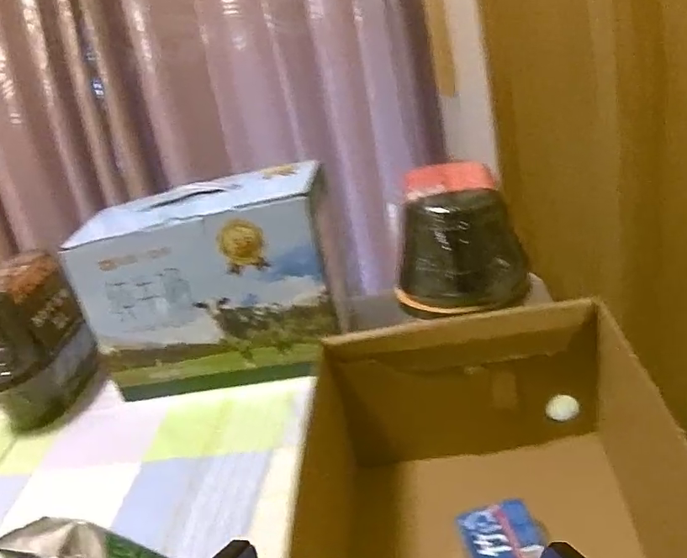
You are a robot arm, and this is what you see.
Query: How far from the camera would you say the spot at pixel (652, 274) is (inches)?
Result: The depth is 30.9 in.
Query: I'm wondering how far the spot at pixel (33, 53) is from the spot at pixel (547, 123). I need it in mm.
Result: About 1375 mm.
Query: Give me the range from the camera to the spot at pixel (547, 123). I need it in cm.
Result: Maybe 71.7 cm.
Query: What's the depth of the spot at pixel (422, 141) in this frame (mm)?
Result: Maybe 1543 mm.
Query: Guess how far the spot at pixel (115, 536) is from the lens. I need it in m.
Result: About 0.452 m.
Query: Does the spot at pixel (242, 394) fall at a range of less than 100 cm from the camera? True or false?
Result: true
